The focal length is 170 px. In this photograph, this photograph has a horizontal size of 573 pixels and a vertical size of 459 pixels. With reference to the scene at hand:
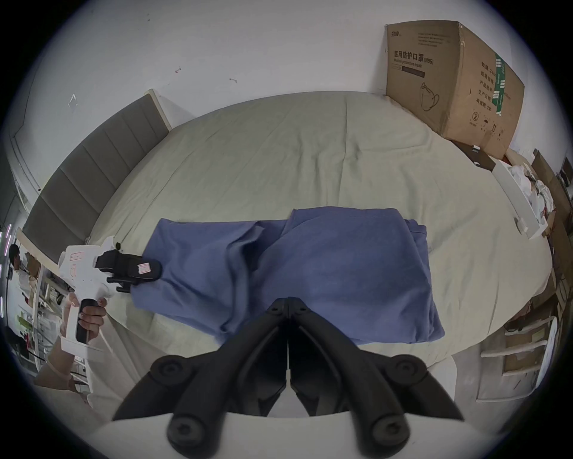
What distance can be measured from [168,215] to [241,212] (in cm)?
19.2

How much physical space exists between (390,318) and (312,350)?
13.3 centimetres

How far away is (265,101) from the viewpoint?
0.735 metres

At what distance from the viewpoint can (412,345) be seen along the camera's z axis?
0.436 feet

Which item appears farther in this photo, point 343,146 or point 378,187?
point 343,146

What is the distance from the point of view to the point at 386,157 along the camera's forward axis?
1.046 feet

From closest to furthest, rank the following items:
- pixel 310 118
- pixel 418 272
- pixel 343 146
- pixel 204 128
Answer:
1. pixel 418 272
2. pixel 343 146
3. pixel 310 118
4. pixel 204 128

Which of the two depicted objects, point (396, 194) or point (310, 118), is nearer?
point (396, 194)

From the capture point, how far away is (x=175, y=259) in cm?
23.6

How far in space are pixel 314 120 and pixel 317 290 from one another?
51.7 cm

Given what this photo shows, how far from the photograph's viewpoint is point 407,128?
0.401 metres

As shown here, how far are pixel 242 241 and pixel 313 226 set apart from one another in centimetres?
9.6

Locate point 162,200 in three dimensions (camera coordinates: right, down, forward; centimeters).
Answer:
(-32.7, -7.7, 36.5)

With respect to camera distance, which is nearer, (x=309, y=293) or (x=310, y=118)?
(x=309, y=293)

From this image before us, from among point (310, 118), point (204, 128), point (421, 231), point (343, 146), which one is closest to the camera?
point (421, 231)

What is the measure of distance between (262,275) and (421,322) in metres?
0.196

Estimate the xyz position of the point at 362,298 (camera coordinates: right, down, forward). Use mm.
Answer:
(76, 68, 149)

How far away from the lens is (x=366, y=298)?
0.148m

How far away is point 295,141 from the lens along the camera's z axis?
39.8 centimetres

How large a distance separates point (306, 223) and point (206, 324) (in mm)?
183

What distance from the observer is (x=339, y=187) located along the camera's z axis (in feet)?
0.932

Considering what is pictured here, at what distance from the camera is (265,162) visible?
363 millimetres

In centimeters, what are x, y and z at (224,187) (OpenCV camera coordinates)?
(-13.1, -8.9, 33.6)
